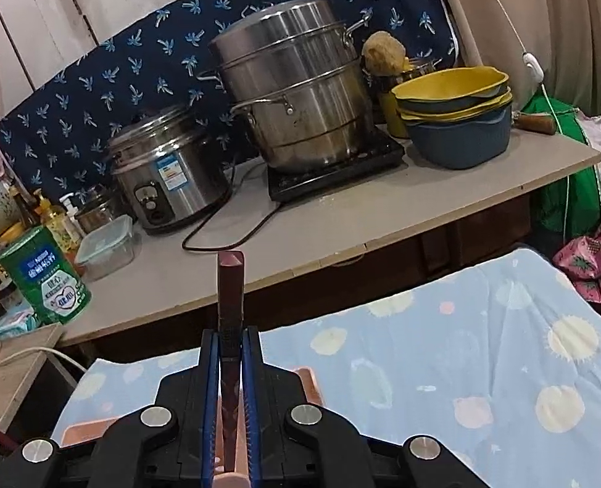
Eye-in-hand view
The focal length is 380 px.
I'm wondering how far the spot at pixel (342, 281) is from the dark red chopstick at (229, 301).
A. 59.4 cm
B. 86.3 cm
Answer: A.
distance from camera to the dark red chopstick at (229, 301)?
A. 6.8 cm
B. 10.5 cm
Answer: B.
Depth to the spot at pixel (359, 287), please.
A. 47.2 cm
B. 70.8 cm
Answer: B.
Give me the depth of the spot at pixel (342, 281).
A. 68.9 cm
B. 120.0 cm
Answer: A.
The spot at pixel (432, 212) is how far from the camera?
A. 27.5 cm
B. 56.3 cm
Answer: B.
Which sits in front relative to the camera, the spot at pixel (98, 234) or the spot at pixel (474, 305)?
A. the spot at pixel (98, 234)
B. the spot at pixel (474, 305)
Answer: B.
More than 200 cm between the camera and the spot at pixel (369, 48)?
A. No
B. Yes
Answer: A.
From where this photo was taken, how far away is the spot at pixel (376, 323)?
A. 26.5 cm
B. 43.9 cm
C. 72.7 cm
Answer: B.
